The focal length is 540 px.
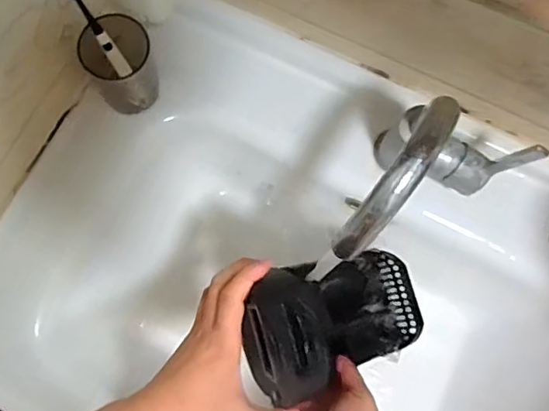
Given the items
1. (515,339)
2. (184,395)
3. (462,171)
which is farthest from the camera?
(515,339)

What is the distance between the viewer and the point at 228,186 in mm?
678

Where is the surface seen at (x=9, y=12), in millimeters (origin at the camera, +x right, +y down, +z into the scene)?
(-218, -159, 416)

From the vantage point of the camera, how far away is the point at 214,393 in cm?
41.2

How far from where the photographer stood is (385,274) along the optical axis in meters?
0.570

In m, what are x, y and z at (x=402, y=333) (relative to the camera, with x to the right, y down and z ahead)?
(0.125, 0.127, 0.555)

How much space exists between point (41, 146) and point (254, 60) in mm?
258

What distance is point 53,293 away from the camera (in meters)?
0.565

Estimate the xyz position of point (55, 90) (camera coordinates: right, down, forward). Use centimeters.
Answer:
(-23.2, -12.2, 54.5)

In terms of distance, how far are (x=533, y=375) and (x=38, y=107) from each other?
599mm

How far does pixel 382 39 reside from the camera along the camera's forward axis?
0.545m

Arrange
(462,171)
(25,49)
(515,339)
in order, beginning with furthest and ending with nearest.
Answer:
1. (515,339)
2. (462,171)
3. (25,49)

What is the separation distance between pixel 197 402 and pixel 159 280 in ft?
0.977

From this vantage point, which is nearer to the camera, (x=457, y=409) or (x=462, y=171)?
(x=462, y=171)

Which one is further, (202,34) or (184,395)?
(202,34)

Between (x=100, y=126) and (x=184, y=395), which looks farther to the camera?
(x=100, y=126)

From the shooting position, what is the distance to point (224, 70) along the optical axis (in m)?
0.608

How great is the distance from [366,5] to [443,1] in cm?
7.3

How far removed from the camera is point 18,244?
57.1cm

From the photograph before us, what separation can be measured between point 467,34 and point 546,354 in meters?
0.357

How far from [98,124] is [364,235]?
0.340 metres

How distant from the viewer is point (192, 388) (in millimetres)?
409

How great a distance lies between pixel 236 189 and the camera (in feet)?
2.234
